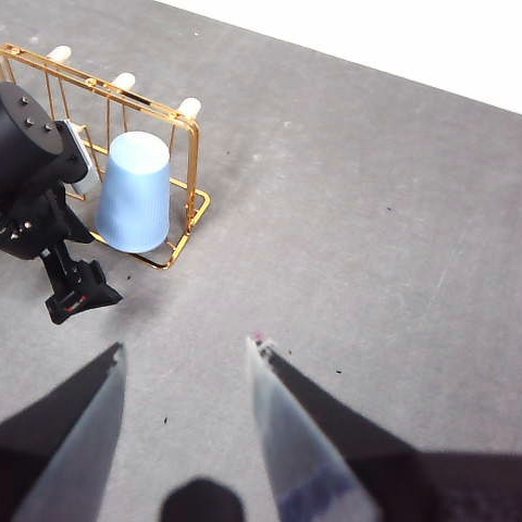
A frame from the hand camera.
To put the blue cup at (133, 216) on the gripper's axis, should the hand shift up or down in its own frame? down
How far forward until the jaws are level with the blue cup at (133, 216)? 0.348 m
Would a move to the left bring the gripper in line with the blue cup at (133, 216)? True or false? true
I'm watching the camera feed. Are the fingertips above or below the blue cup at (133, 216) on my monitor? below
